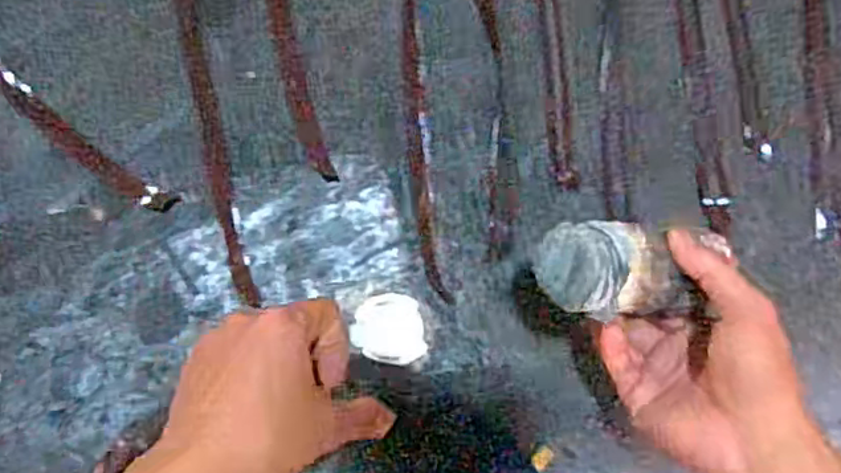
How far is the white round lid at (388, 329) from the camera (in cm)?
52.1
